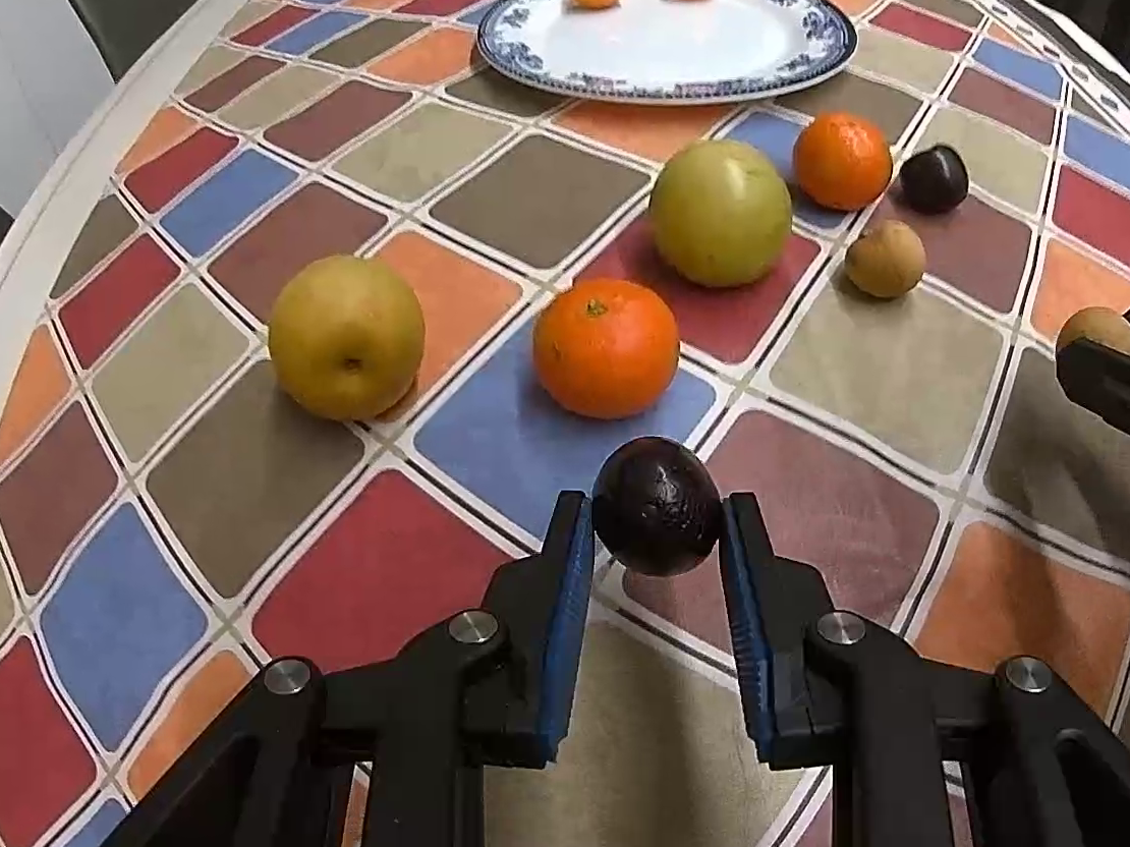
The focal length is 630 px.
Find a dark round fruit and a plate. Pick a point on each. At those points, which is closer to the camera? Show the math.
Dark round fruit: pixel (660, 517), depth ~ 11.1 cm
Plate: pixel (767, 35), depth ~ 33.1 cm
Compare the depths: 11.1 < 33.1
Closer: dark round fruit
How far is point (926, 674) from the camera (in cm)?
6.3
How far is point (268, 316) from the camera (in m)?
0.205
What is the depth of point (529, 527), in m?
0.160
